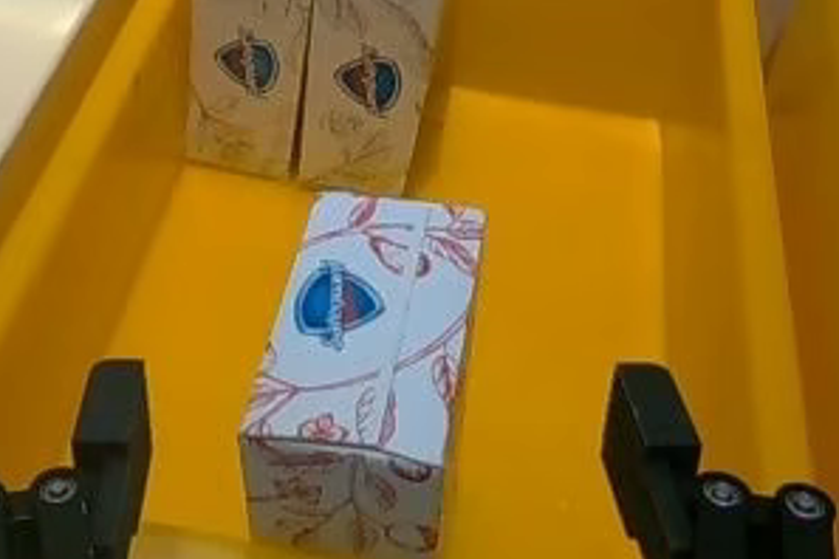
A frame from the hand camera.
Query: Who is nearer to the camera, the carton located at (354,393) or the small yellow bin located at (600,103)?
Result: the carton
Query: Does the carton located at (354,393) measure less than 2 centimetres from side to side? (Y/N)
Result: N
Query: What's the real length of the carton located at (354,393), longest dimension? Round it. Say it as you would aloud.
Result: seven centimetres
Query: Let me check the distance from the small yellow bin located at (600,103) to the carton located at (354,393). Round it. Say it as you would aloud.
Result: twenty-three centimetres
